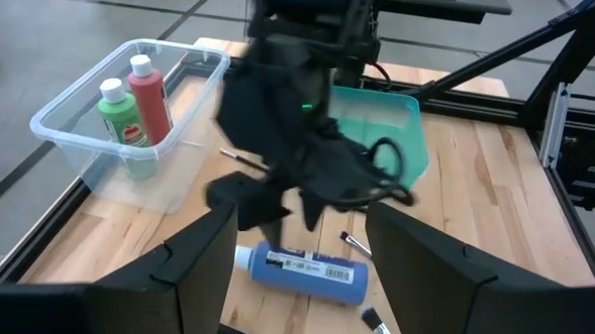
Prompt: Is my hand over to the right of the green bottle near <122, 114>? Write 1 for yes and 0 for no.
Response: 1

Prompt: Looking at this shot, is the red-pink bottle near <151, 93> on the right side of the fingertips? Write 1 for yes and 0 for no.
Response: 0

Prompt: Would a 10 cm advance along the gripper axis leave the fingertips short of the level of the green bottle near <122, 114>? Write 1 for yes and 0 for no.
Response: 1

